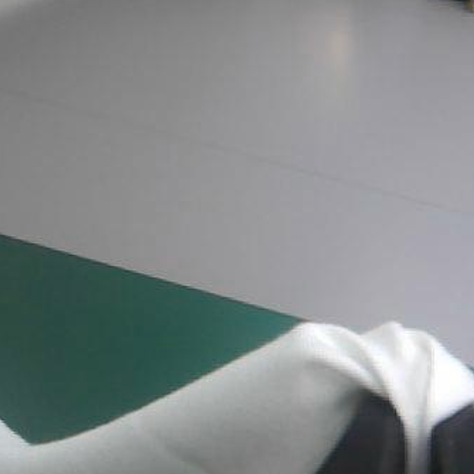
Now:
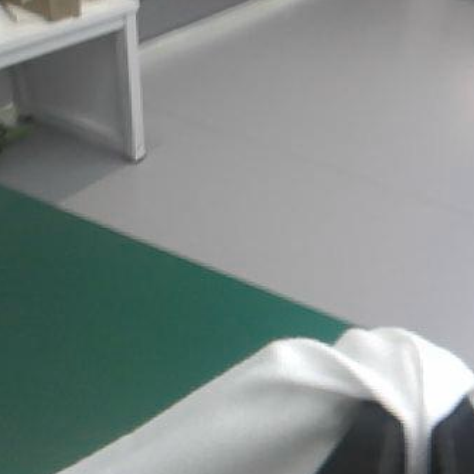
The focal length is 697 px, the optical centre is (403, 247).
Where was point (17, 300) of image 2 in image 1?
out of view
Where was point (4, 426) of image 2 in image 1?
out of view
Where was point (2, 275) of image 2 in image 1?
out of view
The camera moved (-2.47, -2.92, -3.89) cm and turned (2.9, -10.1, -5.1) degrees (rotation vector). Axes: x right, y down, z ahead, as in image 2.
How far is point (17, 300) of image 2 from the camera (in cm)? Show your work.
Match in image 1: out of view, so can't triangulate
Estimated depth ≈ 80.9 cm
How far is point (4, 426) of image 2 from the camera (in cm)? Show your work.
Match in image 1: out of view, so can't triangulate
Estimated depth ≈ 67.5 cm
